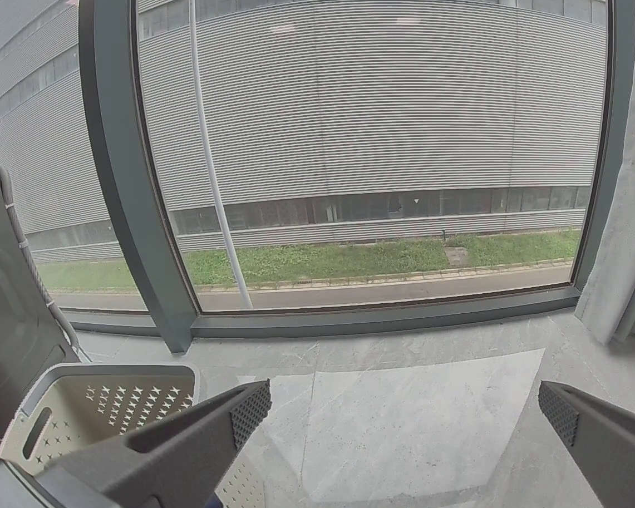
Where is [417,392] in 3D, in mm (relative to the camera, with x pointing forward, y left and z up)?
(684, -243, -366)

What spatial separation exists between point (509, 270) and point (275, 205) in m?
0.800

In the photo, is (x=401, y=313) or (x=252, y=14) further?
(x=401, y=313)

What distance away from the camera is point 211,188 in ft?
2.812

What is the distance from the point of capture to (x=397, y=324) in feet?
2.940

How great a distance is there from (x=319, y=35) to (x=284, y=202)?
46.1 centimetres

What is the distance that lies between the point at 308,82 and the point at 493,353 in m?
0.922

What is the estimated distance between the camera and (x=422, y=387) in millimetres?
694

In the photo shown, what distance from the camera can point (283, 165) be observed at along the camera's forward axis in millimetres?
798

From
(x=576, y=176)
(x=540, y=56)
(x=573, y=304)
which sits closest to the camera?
(x=540, y=56)

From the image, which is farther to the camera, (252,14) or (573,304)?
(573,304)

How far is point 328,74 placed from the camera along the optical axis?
67.0 centimetres

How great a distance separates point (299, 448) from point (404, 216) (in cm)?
67.1

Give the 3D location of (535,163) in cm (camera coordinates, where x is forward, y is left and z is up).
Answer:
(67.4, -63.3, 27.2)

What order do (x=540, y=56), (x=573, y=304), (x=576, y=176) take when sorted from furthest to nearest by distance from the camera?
(x=573, y=304) > (x=576, y=176) > (x=540, y=56)

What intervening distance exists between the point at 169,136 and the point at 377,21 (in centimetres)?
65.7

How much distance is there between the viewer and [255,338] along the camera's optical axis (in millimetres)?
997

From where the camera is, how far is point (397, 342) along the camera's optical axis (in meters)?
0.865

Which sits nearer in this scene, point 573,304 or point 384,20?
point 384,20

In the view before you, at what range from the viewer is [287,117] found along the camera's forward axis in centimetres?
73.6

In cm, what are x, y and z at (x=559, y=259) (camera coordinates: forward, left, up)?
(80.0, -84.9, -3.0)

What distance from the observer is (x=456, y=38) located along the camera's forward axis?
0.568 meters

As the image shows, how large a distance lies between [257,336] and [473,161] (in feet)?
2.895
